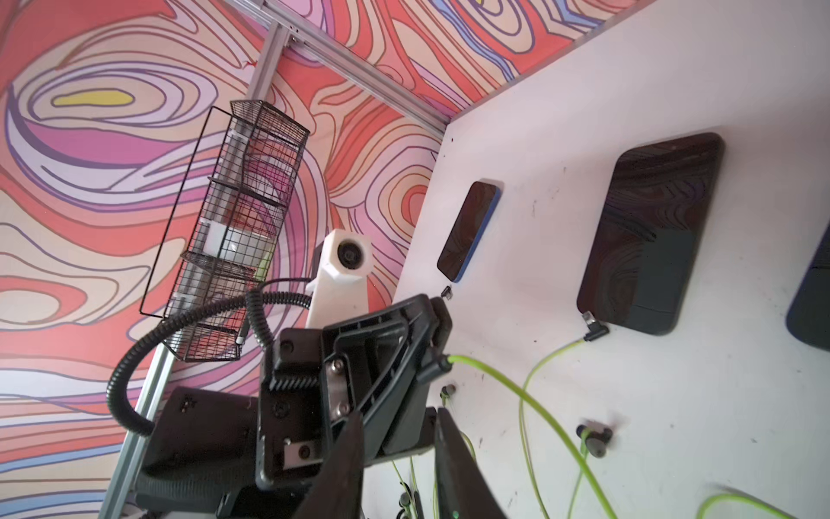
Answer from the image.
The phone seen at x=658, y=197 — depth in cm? Approximately 24.0 centimeters.
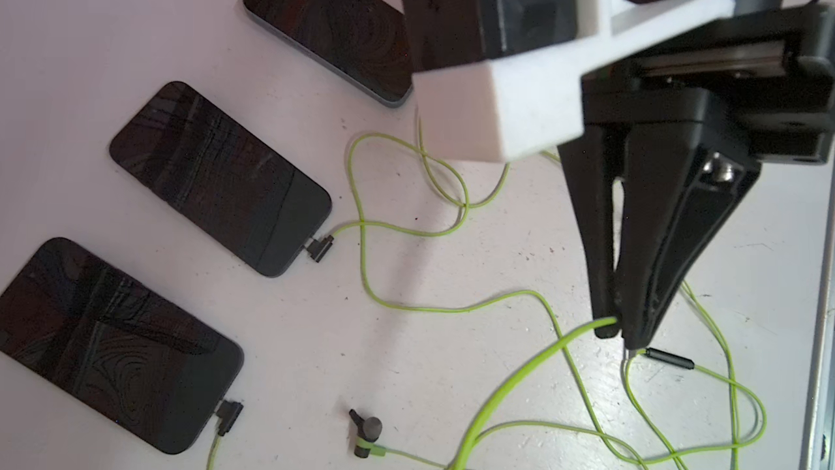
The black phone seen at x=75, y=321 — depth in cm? Approximately 27.7 centimeters.
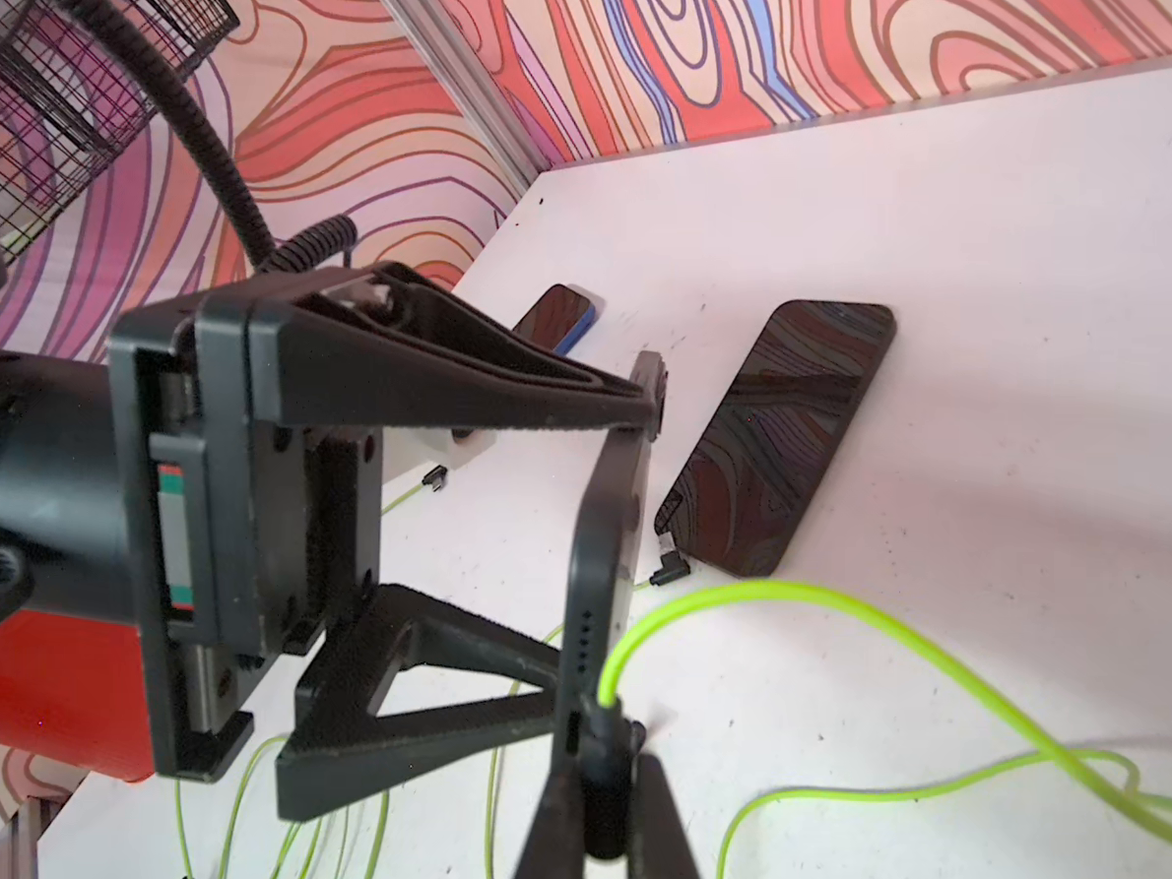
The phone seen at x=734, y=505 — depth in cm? Approximately 32.3 centimeters.
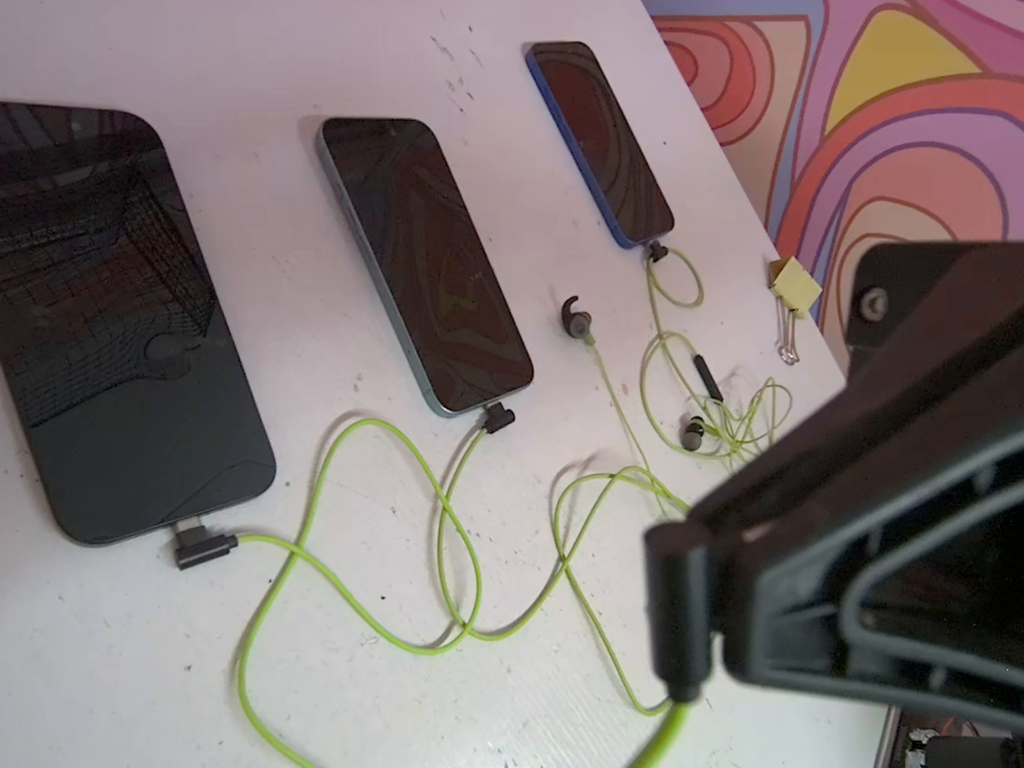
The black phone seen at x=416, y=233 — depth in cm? Approximately 30.6 centimeters.
